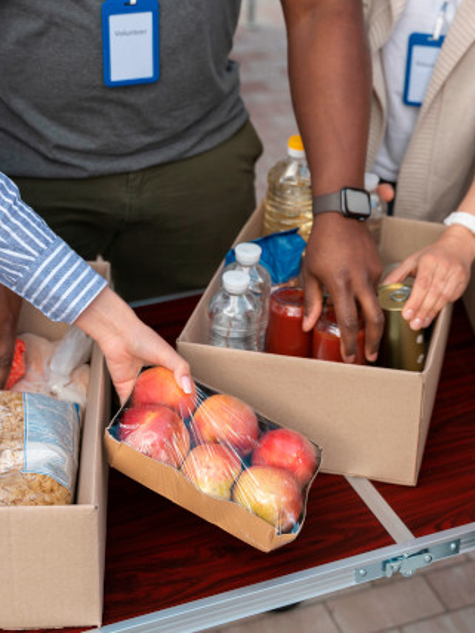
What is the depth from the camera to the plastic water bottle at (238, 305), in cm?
144.8
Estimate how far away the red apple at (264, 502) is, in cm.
118.9
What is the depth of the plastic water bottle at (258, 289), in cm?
148.7
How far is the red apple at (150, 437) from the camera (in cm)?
121.2
